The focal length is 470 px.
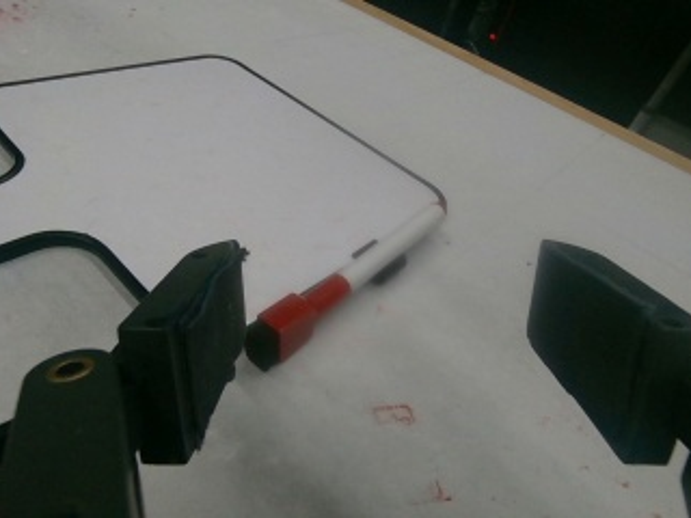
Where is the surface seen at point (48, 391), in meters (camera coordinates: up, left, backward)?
(-0.018, 0.039, -0.062)

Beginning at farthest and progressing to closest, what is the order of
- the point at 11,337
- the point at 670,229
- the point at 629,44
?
1. the point at 629,44
2. the point at 670,229
3. the point at 11,337

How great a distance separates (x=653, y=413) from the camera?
70 millimetres

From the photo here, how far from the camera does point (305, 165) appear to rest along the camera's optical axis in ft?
0.82

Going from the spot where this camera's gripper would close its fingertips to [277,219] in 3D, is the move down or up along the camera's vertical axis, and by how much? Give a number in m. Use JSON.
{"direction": "up", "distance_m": 0.025}

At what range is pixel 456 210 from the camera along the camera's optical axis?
0.26 m

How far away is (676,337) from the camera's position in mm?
67

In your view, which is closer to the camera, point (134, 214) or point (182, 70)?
point (134, 214)

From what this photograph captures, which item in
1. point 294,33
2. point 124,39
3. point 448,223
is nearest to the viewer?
point 448,223

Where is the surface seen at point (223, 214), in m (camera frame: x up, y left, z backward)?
(0.019, 0.054, -0.207)

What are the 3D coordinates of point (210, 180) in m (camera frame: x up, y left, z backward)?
(0.037, 0.064, -0.223)

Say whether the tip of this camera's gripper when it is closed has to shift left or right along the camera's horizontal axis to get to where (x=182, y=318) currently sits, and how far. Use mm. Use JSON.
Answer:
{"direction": "left", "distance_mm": 35}

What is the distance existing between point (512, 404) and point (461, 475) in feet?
0.12

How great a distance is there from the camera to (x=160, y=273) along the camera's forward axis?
0.578 ft

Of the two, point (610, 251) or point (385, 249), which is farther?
point (610, 251)

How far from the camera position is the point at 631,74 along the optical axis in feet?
4.75

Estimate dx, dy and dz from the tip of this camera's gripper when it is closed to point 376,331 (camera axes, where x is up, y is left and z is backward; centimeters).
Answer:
(-2.2, -0.2, -7.0)

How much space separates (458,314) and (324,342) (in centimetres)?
6.2

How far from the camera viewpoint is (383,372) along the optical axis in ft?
0.56

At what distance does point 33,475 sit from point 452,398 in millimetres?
140

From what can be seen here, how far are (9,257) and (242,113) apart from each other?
0.15 m

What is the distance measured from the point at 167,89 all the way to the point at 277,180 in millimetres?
103

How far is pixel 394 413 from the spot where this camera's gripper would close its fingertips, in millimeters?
65

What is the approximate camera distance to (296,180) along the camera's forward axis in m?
0.24

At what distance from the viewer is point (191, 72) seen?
11.83 inches

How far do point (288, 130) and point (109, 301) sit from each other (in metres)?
0.15

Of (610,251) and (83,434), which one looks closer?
(83,434)
